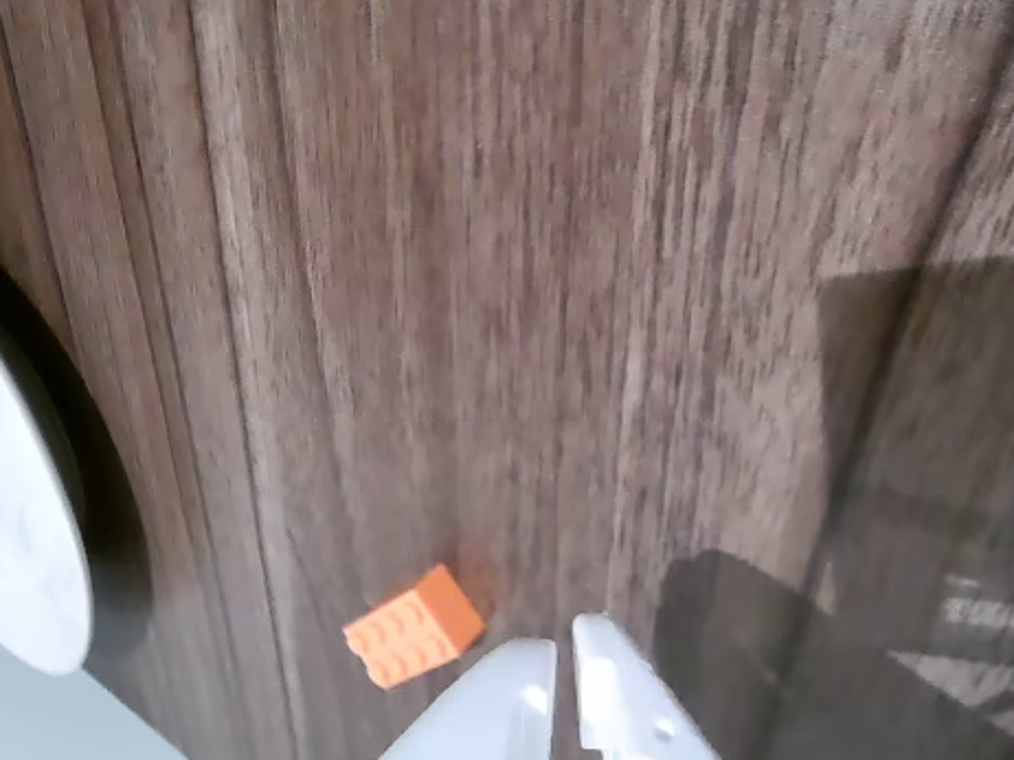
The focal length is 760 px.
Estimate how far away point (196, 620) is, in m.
0.281
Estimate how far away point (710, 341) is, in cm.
12.0
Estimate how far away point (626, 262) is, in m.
0.124
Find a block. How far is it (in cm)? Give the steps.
Pixel: (413, 624)
Edge pixels: (392, 597), (438, 667)
Apparent span = √((438 − 392)² + (667 − 597)²) = 84 px
Actual span ≈ 1.9 cm
Distance from the camera = focal length × actual span ÷ apparent span = 760 × 1.9 ÷ 84 = 17.2 cm
